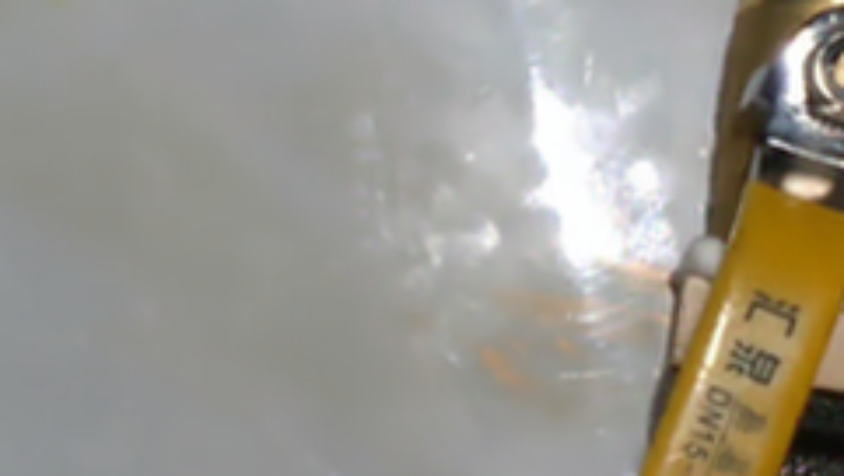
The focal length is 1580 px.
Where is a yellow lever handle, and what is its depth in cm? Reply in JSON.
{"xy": [719, 446], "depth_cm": 21.7}
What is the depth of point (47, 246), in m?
0.276
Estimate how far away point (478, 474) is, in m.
0.270
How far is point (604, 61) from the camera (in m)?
0.273
